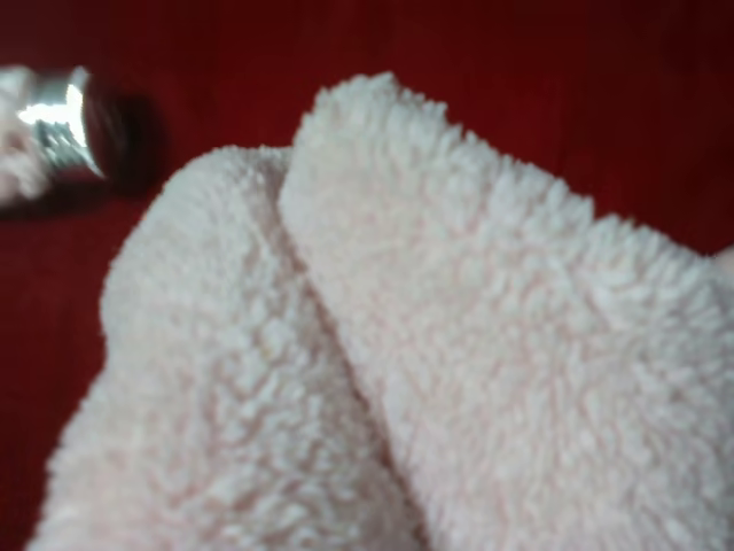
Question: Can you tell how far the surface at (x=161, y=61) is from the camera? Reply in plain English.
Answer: Its depth is about 22.2 centimeters.

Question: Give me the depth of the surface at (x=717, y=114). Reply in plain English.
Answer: The surface at (x=717, y=114) sits about 20.3 centimeters away.

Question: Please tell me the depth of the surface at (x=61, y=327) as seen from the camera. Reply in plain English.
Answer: About 23.7 centimeters.

